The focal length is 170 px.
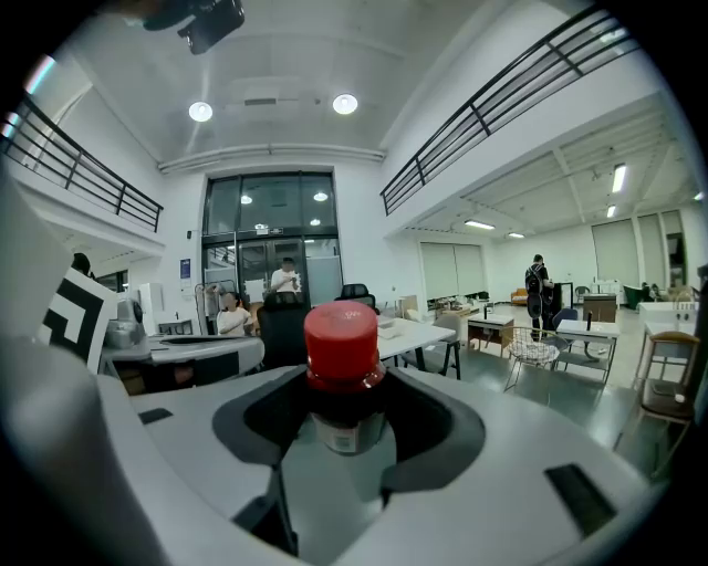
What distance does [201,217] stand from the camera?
9.925 feet

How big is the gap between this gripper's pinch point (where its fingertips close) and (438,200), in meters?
2.972

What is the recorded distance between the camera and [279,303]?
1487mm

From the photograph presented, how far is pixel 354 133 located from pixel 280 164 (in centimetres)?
200.3

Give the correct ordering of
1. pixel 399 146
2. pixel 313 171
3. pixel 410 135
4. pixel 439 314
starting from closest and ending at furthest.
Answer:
pixel 410 135 → pixel 399 146 → pixel 313 171 → pixel 439 314

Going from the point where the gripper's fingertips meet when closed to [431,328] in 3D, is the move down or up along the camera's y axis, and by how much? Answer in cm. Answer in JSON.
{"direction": "down", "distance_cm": 24.6}

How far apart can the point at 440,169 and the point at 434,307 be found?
3.710 m

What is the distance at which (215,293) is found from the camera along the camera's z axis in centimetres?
286.0

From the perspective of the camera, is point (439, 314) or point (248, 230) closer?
point (248, 230)

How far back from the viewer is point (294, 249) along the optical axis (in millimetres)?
3814

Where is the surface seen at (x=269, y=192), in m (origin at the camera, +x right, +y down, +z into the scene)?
(-2.075, -2.396, 3.681)

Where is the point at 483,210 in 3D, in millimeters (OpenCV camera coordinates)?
(2841, -1632, 2830)

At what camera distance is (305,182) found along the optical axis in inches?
155.51

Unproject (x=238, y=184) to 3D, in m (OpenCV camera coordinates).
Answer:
(-2.890, -2.647, 3.414)

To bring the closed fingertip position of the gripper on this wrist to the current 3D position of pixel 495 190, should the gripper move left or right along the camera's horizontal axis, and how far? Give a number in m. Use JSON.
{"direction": "right", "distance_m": 2.519}

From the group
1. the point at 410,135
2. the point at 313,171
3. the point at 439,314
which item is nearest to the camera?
the point at 410,135

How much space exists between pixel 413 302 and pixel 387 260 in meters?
1.338

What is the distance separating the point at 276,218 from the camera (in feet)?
12.205

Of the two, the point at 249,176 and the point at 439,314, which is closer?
the point at 249,176

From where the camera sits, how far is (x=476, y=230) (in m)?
4.466

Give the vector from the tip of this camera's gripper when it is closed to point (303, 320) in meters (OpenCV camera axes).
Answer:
(-0.435, 0.258, 1.409)

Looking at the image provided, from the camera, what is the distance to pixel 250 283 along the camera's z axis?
138.29 inches

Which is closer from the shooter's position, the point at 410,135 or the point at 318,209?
the point at 410,135

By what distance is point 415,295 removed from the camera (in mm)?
4419

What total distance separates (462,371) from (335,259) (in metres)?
3.463

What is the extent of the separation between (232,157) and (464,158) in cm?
477.3

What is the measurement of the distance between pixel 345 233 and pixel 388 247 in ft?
3.870
